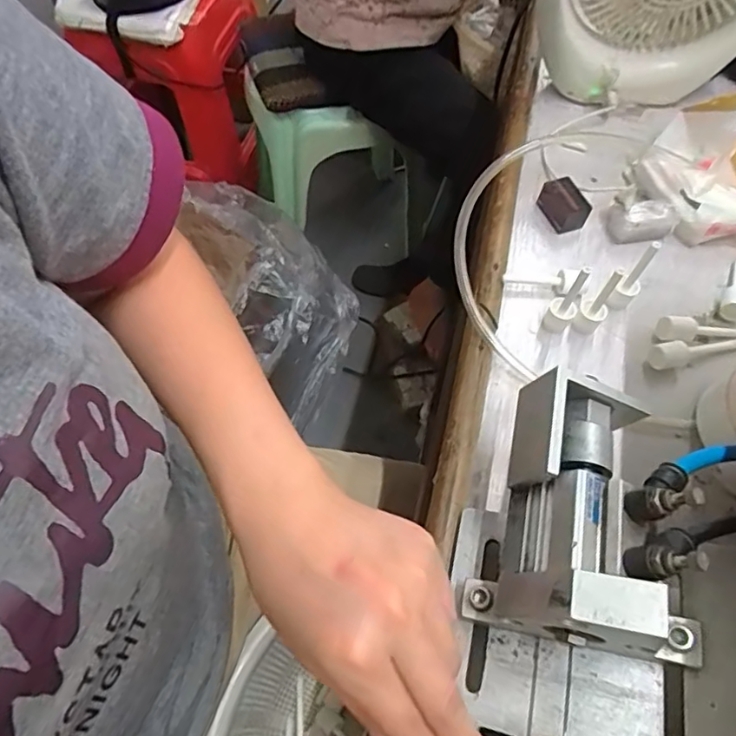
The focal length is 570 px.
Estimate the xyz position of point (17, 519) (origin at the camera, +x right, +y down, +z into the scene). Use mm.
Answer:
(-114, 49, 185)

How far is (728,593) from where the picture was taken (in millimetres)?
275

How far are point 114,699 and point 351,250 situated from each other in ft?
4.018

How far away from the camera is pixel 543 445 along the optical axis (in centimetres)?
28.0

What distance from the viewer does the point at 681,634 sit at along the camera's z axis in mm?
258

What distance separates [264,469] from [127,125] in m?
0.170

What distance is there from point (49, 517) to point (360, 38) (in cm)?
82.5

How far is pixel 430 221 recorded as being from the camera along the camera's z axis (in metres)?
1.305

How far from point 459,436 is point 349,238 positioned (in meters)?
1.118

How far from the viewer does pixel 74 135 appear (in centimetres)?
22.8

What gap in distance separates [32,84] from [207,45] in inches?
39.43

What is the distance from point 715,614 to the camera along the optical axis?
0.272 meters

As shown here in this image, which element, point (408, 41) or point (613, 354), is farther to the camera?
point (408, 41)

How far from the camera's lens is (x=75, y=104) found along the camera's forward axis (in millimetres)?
231

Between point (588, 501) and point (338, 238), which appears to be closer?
point (588, 501)

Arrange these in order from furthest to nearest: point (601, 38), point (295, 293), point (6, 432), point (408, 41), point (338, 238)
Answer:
point (338, 238) > point (408, 41) > point (295, 293) > point (601, 38) > point (6, 432)

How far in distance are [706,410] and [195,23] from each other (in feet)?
3.515

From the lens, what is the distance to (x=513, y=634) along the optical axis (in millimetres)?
295

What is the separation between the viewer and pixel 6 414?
0.609 ft

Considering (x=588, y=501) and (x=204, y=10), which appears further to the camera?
(x=204, y=10)

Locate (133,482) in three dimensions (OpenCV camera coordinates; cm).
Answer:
(-9.4, 4.6, 22.9)

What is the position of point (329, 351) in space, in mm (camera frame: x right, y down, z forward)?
(-55, -24, 811)

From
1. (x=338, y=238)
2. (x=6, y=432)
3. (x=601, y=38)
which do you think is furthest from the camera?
(x=338, y=238)
